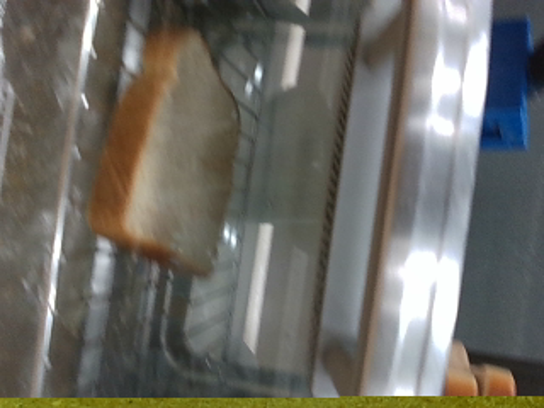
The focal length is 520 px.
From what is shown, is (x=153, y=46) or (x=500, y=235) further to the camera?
(x=500, y=235)

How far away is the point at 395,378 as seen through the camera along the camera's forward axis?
4.80 inches

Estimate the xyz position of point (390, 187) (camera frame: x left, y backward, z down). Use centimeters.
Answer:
(-2.6, -12.4, -0.3)

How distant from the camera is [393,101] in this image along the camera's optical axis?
0.422 feet

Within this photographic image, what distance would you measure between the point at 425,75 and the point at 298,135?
283 mm

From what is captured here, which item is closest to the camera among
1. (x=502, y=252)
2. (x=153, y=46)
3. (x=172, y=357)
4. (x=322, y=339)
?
(x=322, y=339)

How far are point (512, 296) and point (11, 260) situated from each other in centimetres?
40.4

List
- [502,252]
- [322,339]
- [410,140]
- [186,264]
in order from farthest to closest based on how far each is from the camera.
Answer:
[502,252], [186,264], [322,339], [410,140]

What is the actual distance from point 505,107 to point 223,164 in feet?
0.45

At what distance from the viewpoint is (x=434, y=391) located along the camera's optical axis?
0.12 meters

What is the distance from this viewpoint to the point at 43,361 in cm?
17.5

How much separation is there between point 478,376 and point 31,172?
224 millimetres

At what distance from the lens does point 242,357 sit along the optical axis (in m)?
0.40

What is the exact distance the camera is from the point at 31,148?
0.24 meters

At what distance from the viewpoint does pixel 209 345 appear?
0.40m

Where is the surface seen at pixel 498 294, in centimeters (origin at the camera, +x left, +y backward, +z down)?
(-19.6, -47.0, 8.4)

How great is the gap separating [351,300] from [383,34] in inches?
3.45

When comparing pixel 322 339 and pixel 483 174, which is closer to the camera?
pixel 322 339

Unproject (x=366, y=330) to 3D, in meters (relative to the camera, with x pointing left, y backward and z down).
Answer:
(-0.020, -0.124, 0.031)

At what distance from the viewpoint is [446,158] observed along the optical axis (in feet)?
0.41

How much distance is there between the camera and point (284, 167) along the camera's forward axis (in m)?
0.41

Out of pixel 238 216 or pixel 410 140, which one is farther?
pixel 238 216

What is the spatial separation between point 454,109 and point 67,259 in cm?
14.2
